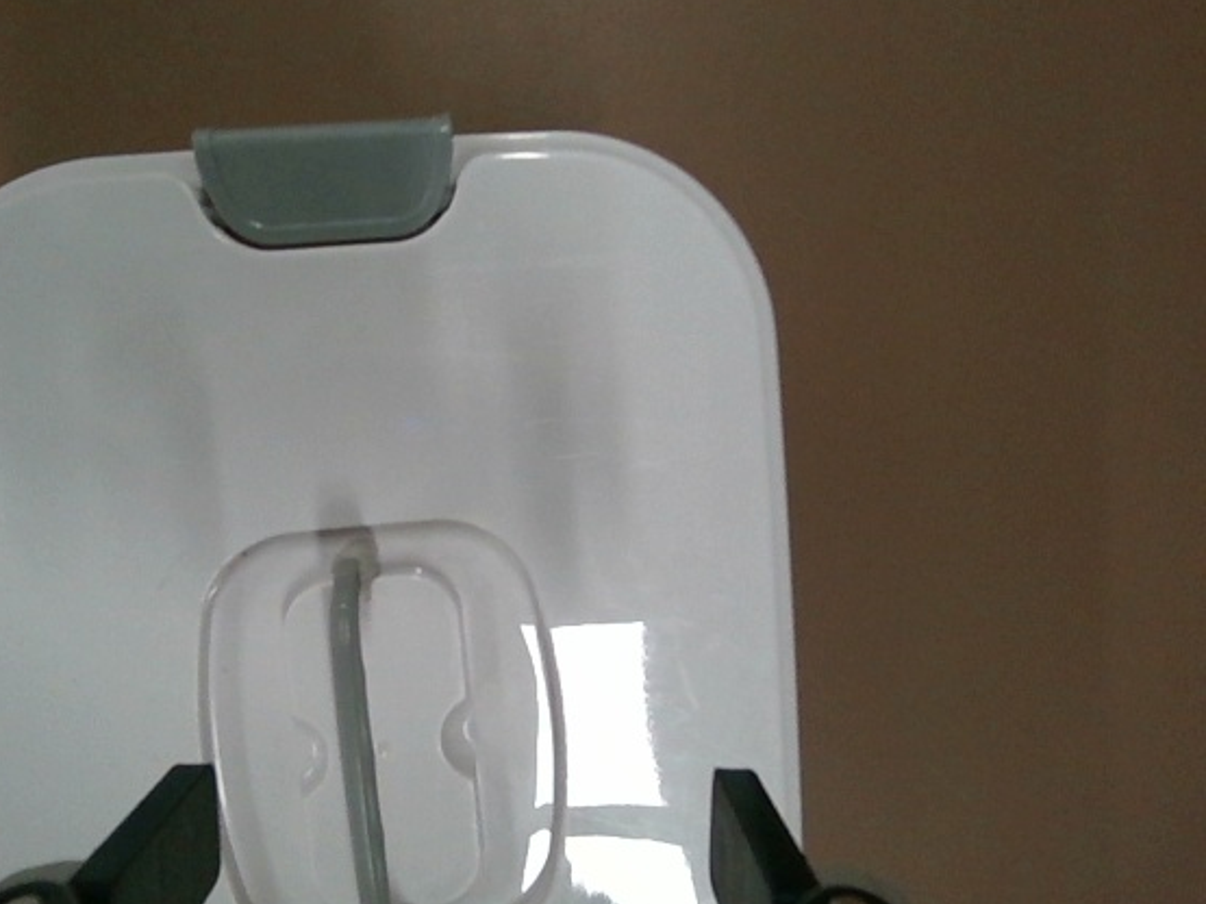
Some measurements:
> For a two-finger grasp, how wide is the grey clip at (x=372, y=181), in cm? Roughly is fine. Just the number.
3
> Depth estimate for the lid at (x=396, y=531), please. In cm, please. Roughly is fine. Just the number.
22
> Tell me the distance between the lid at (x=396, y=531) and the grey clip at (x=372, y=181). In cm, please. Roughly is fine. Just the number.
9
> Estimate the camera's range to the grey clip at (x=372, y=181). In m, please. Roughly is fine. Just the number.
0.21
